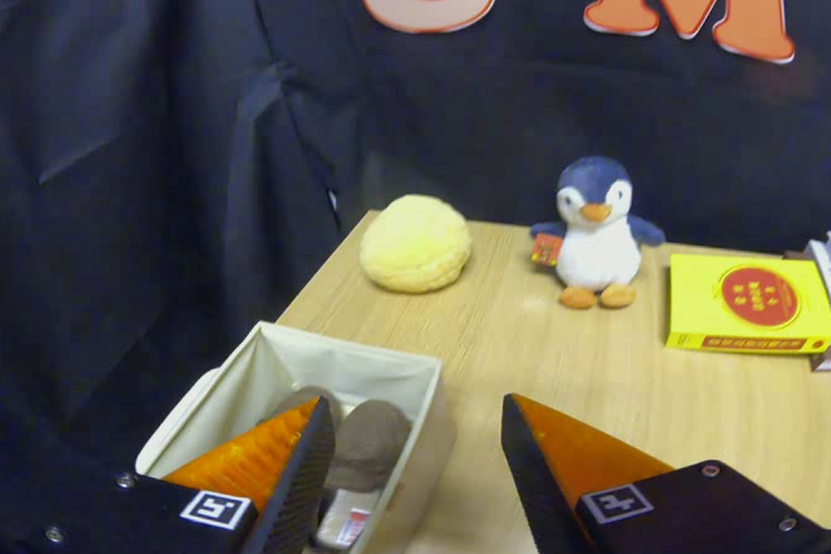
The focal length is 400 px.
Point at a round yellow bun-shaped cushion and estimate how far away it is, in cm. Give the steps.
Pixel: (419, 235)
Opposite edges: (360, 244), (470, 244)
Apparent size = 470 - 360 = 110 px
Actual size ~ 15.6 cm
Depth = focal length * actual size / apparent size = 400 * 15.6 / 110 = 56.7 cm
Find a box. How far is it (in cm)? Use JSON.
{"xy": [747, 302], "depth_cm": 41.1}
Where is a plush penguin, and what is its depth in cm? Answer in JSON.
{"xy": [599, 232], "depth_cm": 49.4}
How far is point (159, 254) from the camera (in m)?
0.763
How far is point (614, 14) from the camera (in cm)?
48.7
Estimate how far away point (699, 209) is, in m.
0.623
